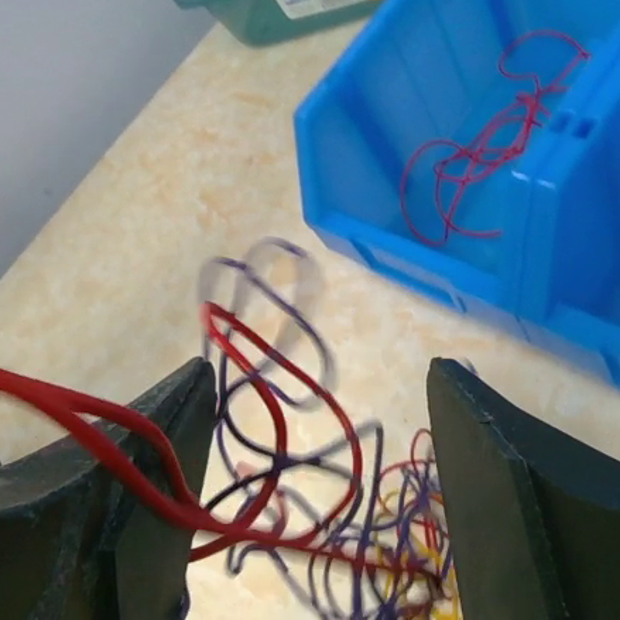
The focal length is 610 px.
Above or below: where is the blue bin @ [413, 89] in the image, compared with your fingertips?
above
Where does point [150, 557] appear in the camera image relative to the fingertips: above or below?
below
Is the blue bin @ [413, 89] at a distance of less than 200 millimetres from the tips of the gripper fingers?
no
